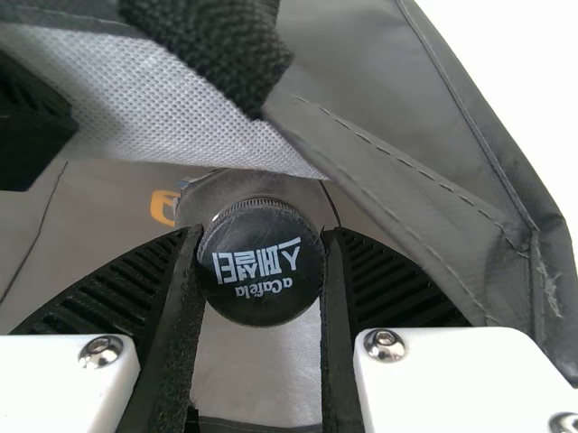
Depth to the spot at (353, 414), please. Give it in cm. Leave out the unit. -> 5.8
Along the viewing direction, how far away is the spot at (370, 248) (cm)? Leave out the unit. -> 10.6
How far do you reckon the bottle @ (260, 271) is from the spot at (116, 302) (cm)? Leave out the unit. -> 3.9
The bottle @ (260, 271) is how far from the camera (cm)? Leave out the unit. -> 10.5
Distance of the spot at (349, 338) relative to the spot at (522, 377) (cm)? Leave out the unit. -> 3.0
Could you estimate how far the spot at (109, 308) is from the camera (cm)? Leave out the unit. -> 8.0
